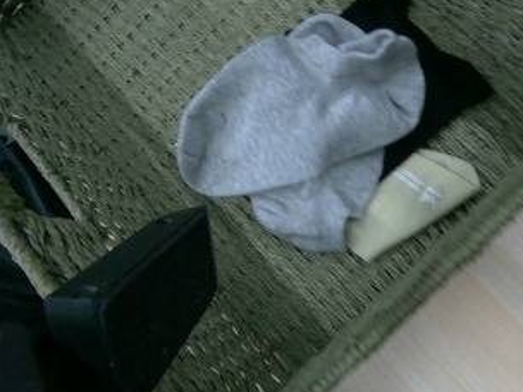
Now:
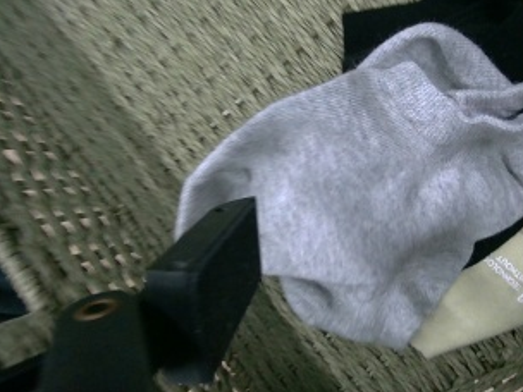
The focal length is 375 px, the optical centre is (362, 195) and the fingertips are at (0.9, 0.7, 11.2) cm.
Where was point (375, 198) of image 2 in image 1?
[301, 113]
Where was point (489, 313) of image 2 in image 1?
[403, 214]
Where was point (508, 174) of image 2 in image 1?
[391, 103]
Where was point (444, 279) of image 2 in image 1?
[366, 189]
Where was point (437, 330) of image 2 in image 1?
[370, 235]
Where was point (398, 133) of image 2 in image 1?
[310, 72]
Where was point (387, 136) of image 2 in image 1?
[302, 72]
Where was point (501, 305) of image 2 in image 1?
[410, 206]
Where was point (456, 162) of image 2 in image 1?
[351, 92]
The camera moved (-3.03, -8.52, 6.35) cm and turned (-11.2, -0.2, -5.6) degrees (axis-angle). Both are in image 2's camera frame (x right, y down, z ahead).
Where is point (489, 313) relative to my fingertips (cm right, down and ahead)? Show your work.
Same point in image 1: (403, 214)
Lens distortion: small
Corrected for the turn = (403, 214) rotated by (11.2, 0.2, 5.6) degrees = (406, 144)
Disparity in y = 144 - 313 = -169 px
Pixels from centre = 144 - 195 = -51 px
Depth = (focal length × move down - pixels from centre × move ahead) / disparity = (375 × (-8.52) - (-51) × 6.35) / (-169) = (-3195 - (-323.85)) / (-169) = -2871.15 / (-169) = 17.0 cm
Right of the camera = (x - centre x) × depth / focal length = (489 - 362) × 17.0 / 375 = 5.8 cm
Down from the camera = (y - centre y) × depth / focal length = (313 - 195) × 17.0 / 375 = 5.3 cm
From the fingertips = (right, down, depth) - fingertips = (5.8, 5.3, 17.0) - (0.9, 0.7, 11.2) = (4.9, 4.6, 5.8) cm
If I closed now, would that point be between the fingertips? no
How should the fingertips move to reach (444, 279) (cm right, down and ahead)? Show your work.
Same point in image 1: (366, 189)
Lens distortion: small
Corrected for the turn = (366, 189) rotated by (11.2, 0.2, 5.6) degrees = (372, 115)
Disparity in y = 115 - 279 = -164 px
Pixels from centre = 115 - 195 = -80 px
Depth = (focal length × move down - pixels from centre × move ahead) / disparity = (375 × (-8.52) - (-80) × 6.35) / (-164) = (-3195 - (-508)) / (-164) = -2687 / (-164) = 16.4 cm
Right of the camera = (x - centre x) × depth / focal length = (444 - 362) × 16.4 / 375 = 3.6 cm
Down from the camera = (y - centre y) × depth / focal length = (279 - 195) × 16.4 / 375 = 3.7 cm
From the fingertips = (right, down, depth) - fingertips = (3.6, 3.7, 16.4) - (0.9, 0.7, 11.2) = (2.7, 3.0, 5.2) cm
If I closed now, would that point be between the fingertips? no
